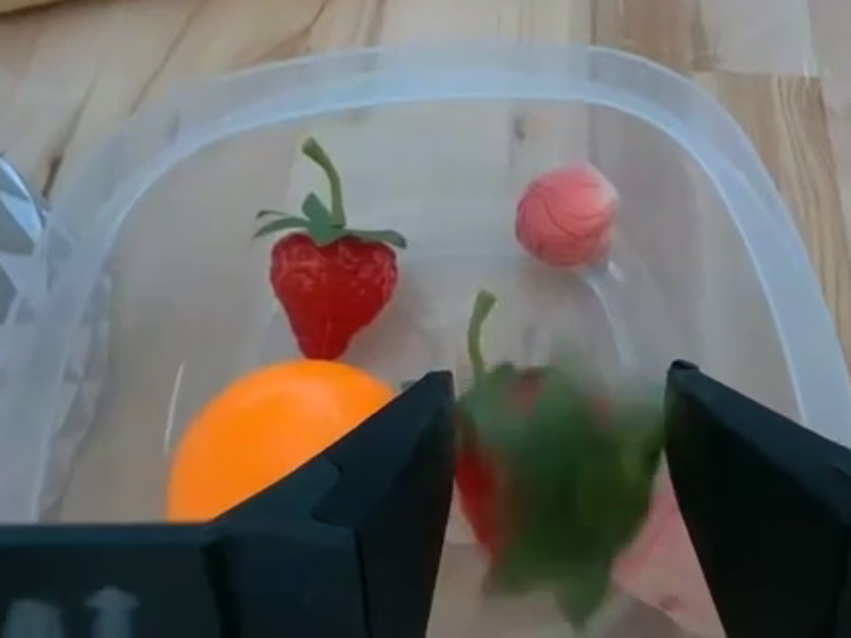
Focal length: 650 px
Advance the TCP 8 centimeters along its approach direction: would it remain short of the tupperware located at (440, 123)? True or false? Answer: True
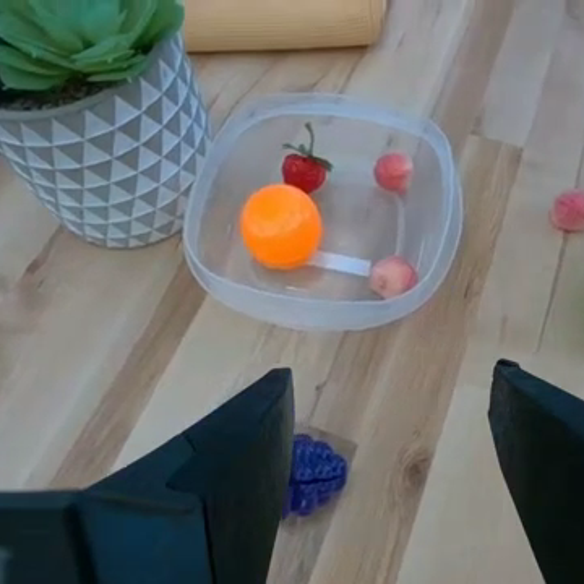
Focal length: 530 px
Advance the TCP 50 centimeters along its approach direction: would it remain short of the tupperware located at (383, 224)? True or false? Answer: False
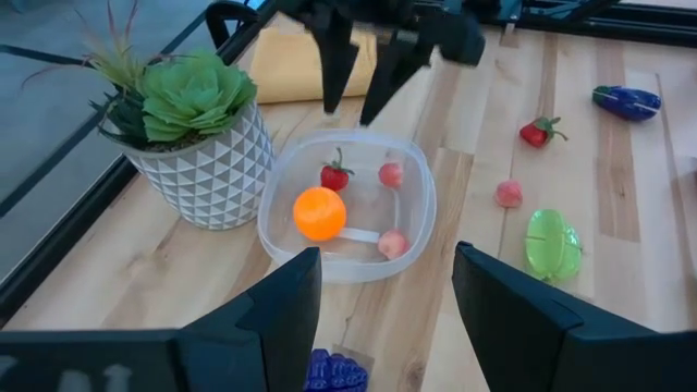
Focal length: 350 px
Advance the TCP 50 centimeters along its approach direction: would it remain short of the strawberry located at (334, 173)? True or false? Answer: False
